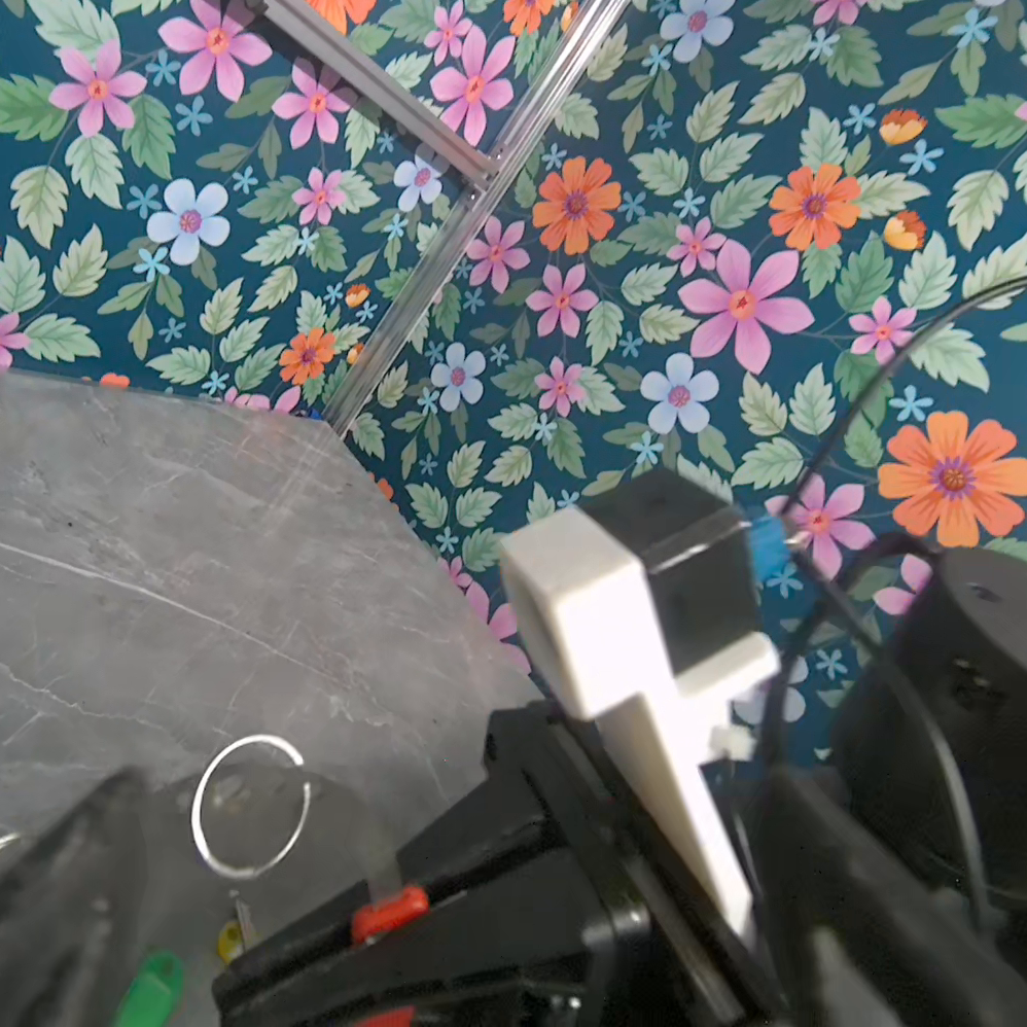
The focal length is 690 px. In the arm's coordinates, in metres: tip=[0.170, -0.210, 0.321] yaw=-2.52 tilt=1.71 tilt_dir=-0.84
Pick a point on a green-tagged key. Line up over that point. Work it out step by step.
Green-tagged key: pixel (151, 986)
Going straight down, the gripper lands: below the image
Gap right in the image ≈ 0.034 m
Gap up in the image ≈ 0.168 m
Image right, in the arm's axes = (cos(yaw), sin(yaw)) = (cos(-2.52), sin(-2.52)) = (-0.813, -0.582)
Image up, in the arm's axes = (-sin(yaw), cos(yaw)) = (0.582, -0.813)
Move = gap right × image right + gap up × image up = 0.034 × (-0.813, -0.582) + 0.168 × (0.582, -0.813) = (0.070, -0.156) m
New position = tip + move = (0.170, -0.210) + (0.070, -0.156) = (0.240, -0.366) m
Distance to move = √(0.070² + (-0.156)²) = 0.171 m
Lined up before moving (within 0.02 m)? 0.171 ≥ 0.02, so no
